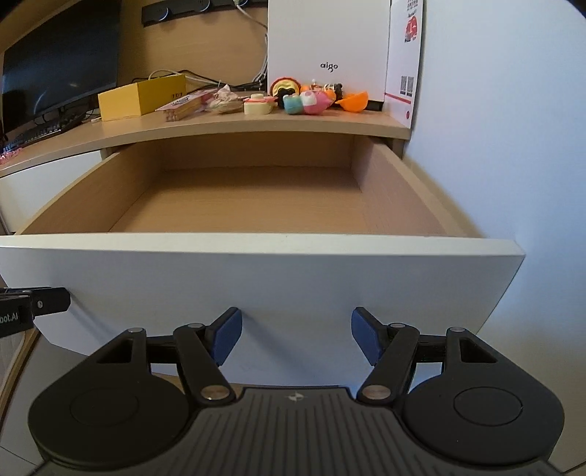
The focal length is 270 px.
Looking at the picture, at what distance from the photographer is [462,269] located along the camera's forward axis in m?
0.119

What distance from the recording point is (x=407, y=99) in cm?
31.3

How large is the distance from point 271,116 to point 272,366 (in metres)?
0.319

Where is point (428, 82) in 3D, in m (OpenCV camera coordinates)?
(0.156, -0.201, 0.259)

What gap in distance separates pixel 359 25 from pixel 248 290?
1.533ft

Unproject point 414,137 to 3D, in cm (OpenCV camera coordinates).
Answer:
(15.6, -15.0, 32.5)

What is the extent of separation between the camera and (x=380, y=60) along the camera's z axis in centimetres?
37.6

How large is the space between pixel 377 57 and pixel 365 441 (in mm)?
509

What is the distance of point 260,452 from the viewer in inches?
1.53

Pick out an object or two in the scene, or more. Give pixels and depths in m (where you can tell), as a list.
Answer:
- white wall (495, 129): 0.163 m
- pink packet (187, 105): 0.355 m
- white box (328, 48): 0.369 m
- dark monitor (63, 63)

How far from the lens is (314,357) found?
0.500 ft

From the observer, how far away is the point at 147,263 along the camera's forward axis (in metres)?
0.112

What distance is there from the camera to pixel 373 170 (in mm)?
358

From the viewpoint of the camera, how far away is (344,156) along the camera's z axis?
1.641 feet

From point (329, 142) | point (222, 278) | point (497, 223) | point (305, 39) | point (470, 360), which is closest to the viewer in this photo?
point (470, 360)

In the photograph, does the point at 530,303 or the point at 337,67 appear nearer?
the point at 530,303

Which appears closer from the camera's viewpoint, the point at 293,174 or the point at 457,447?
the point at 457,447

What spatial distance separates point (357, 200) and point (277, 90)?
0.733 ft
